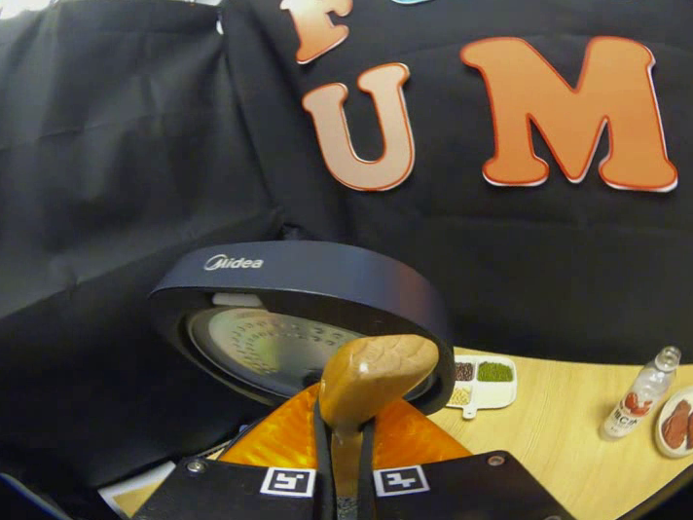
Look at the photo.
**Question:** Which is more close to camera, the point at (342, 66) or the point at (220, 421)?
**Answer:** point at (342, 66)

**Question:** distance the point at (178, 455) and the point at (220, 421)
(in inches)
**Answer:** 9.5

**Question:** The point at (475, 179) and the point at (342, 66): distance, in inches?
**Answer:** 15.6

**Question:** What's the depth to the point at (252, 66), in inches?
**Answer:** 27.2

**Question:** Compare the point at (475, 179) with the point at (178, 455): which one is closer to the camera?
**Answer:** point at (475, 179)

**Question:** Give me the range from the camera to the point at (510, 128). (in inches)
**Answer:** 17.5

